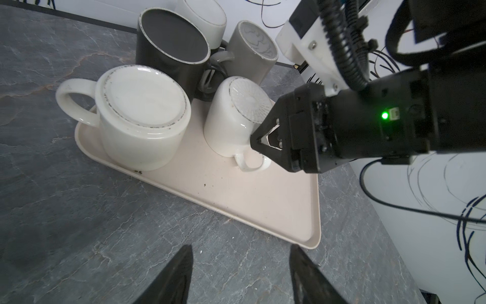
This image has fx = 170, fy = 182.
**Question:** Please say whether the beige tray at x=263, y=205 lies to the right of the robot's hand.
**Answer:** Yep

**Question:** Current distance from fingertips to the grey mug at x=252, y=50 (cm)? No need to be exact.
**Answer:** My estimate: 23 centimetres.

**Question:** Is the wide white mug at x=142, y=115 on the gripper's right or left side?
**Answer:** The answer is left.

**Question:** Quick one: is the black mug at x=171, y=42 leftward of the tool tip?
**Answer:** Yep

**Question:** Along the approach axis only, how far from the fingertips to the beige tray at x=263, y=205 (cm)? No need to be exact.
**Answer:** The beige tray at x=263, y=205: 15 centimetres.

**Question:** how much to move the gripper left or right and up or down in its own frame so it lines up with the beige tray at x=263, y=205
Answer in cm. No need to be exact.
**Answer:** It's 4 centimetres to the right and 11 centimetres down.

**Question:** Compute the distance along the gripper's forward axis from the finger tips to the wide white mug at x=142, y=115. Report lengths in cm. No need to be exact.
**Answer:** Approximately 9 centimetres.

